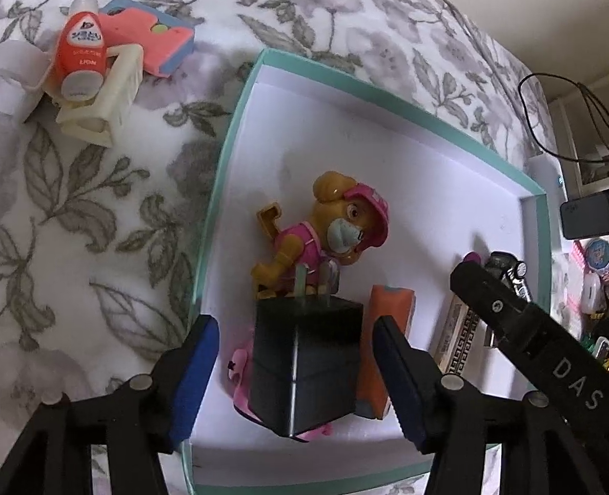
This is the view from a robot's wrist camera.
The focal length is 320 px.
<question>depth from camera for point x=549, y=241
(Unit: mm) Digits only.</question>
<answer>239</answer>
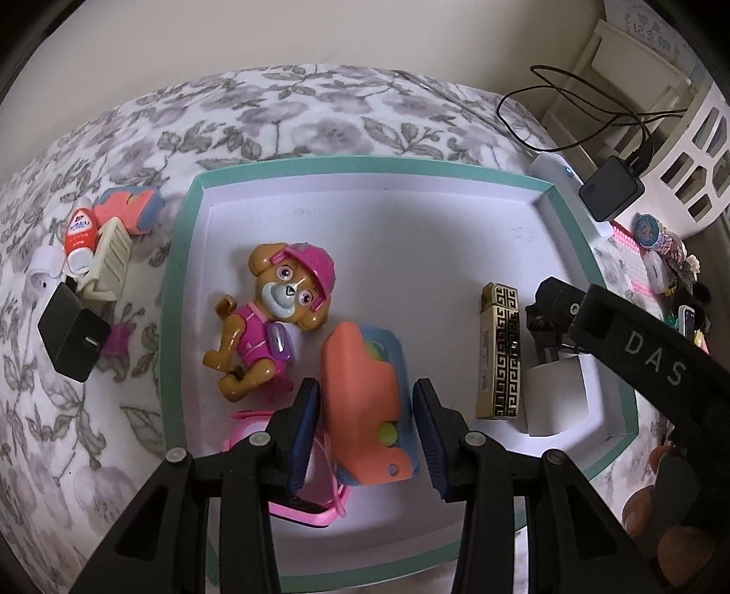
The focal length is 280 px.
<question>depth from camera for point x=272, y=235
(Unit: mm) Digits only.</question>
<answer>168</answer>
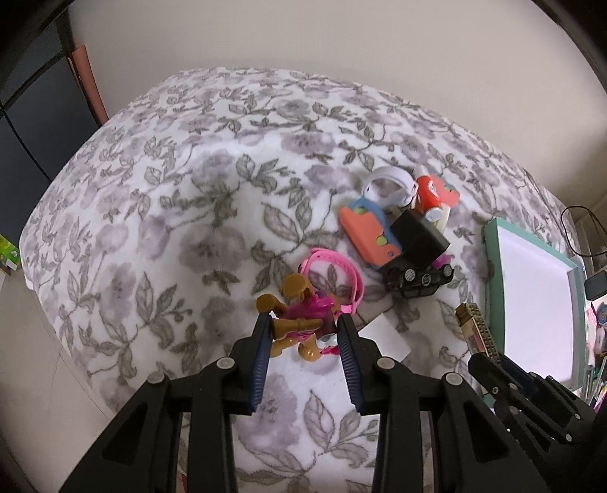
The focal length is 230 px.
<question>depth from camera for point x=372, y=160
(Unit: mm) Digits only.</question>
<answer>280</answer>
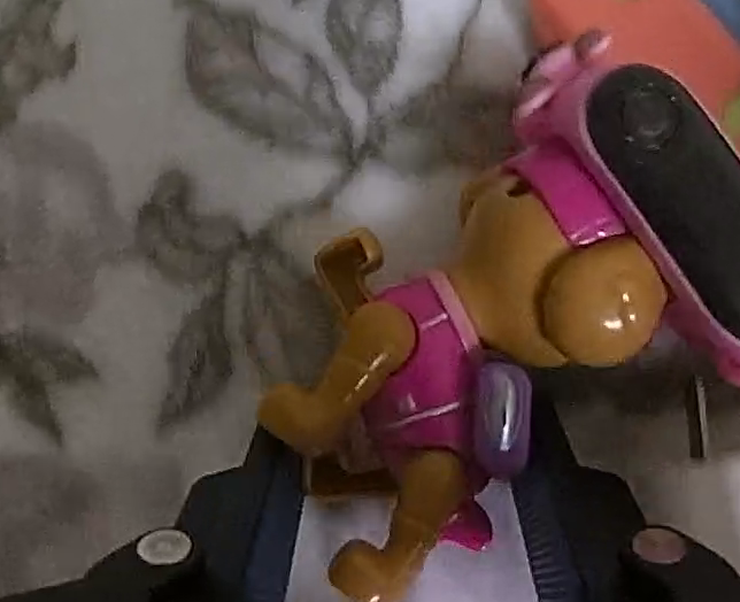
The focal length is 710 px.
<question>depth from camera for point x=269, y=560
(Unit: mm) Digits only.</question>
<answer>86</answer>
